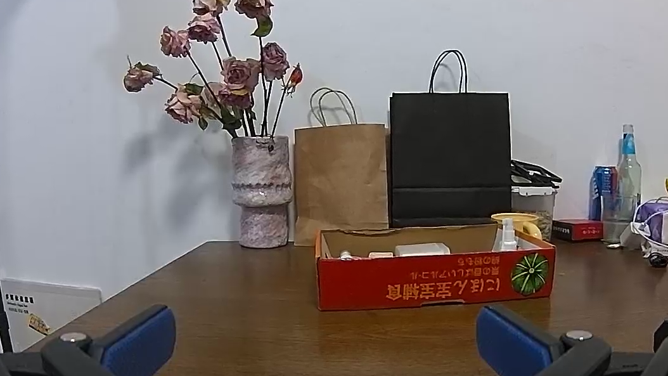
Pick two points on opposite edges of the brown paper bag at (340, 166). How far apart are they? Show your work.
True span: about 20.6 cm
Edge pixels: (294, 166), (386, 167)
Span in the image = sqrt((386 - 294)^2 + (167 - 166)^2) = 92 px
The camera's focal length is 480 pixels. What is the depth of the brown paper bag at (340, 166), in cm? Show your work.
Distance = focal length * true span / span in the image = 480 * 20.6 / 92 = 107.5 cm
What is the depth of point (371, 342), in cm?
49.8
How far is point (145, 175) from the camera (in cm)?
115.7
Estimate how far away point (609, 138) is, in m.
1.03
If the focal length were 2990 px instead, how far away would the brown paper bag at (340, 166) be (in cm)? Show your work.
Distance = focal length * true span / span in the image = 2990 * 20.6 / 92 = 669.5 cm
